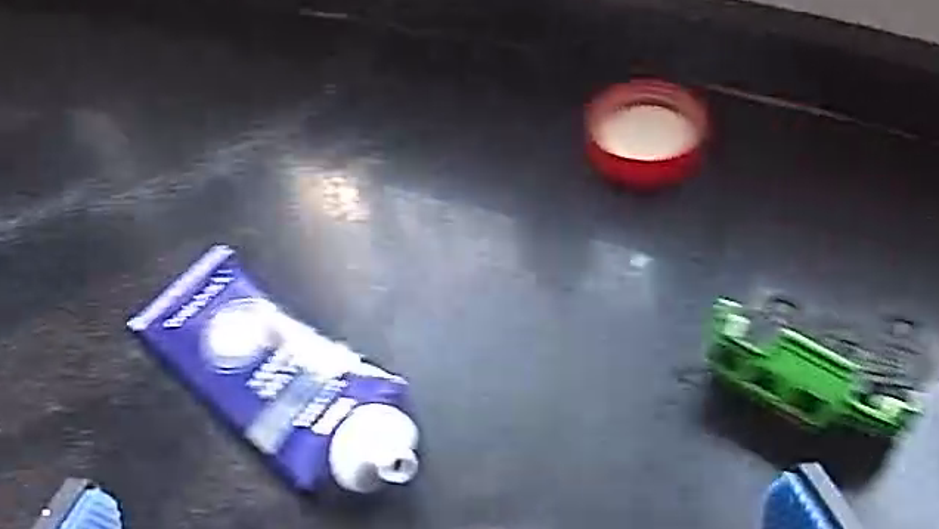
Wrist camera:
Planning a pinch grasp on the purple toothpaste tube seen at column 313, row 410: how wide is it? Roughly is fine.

0.05m

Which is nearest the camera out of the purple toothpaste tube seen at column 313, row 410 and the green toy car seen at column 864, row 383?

the green toy car

